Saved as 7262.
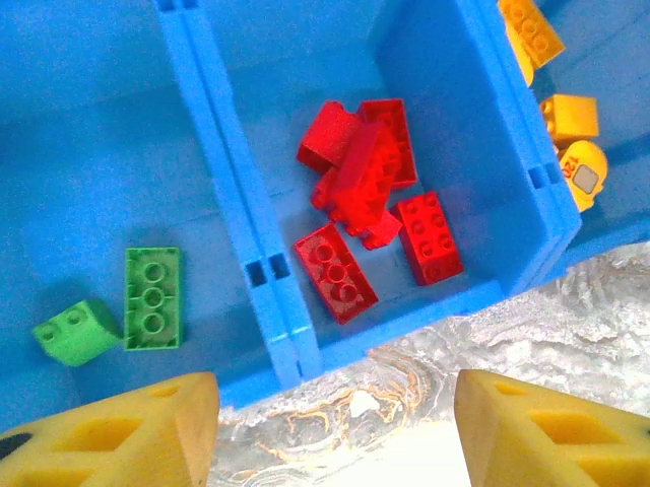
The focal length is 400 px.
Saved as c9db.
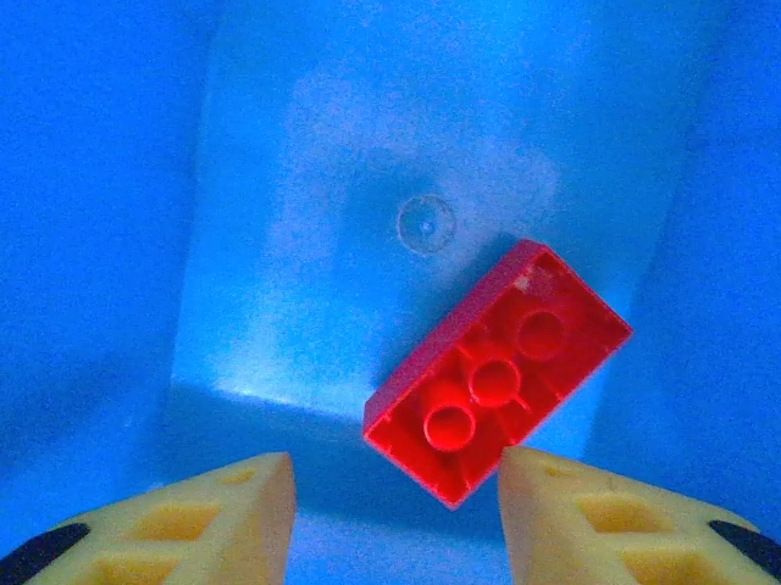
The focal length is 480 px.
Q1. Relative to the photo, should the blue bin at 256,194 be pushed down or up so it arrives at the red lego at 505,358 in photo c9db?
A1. down

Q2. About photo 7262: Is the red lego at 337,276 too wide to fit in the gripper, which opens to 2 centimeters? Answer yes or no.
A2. Yes.

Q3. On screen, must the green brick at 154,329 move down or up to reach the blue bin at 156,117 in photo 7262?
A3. up

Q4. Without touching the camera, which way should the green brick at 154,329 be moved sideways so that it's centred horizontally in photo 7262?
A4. right

